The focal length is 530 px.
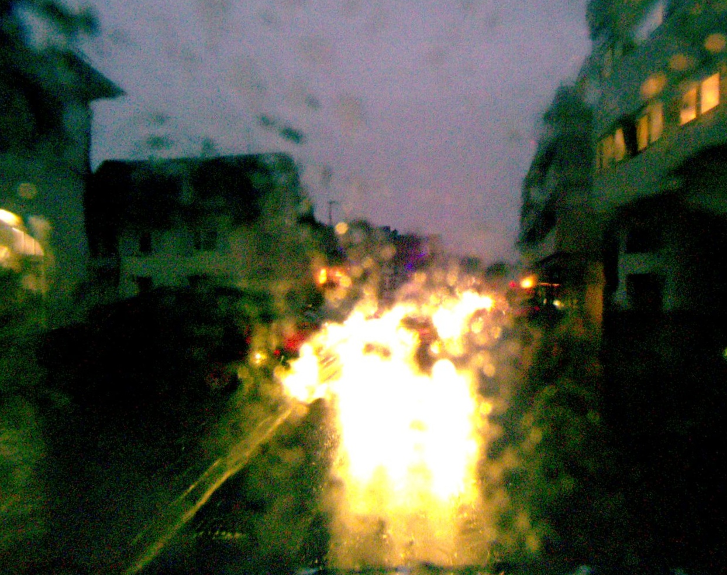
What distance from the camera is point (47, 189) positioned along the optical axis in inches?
534

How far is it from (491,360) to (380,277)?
39908mm

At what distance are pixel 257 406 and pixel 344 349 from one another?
8.59m

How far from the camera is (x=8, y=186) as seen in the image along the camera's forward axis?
12251mm

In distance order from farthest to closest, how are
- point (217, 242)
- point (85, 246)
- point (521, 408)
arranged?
point (217, 242) → point (85, 246) → point (521, 408)

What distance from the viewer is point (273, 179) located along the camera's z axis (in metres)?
31.2

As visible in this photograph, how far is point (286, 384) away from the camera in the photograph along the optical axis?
10508 millimetres

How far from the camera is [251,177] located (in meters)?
31.8

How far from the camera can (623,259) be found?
17276 millimetres

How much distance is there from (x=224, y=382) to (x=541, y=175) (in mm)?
28785

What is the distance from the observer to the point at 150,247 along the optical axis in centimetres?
3183

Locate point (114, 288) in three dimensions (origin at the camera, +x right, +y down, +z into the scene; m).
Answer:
(-13.85, 0.08, 31.08)

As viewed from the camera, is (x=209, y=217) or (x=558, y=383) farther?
(x=209, y=217)

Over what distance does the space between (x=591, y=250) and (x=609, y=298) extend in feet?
9.72

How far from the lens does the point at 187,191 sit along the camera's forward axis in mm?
31761

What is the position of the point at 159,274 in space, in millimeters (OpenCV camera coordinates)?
(-11103, -704, 30397)

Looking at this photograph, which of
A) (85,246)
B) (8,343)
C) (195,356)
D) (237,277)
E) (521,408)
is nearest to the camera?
(521,408)

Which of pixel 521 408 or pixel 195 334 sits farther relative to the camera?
pixel 195 334

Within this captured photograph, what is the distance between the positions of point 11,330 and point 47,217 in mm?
2795

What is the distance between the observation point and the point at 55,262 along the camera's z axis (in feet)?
45.5

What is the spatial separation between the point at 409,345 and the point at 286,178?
70.7ft

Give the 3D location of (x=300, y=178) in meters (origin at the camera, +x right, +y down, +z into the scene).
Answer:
(-3.87, -6.90, 34.49)

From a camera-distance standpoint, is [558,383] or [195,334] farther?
[558,383]
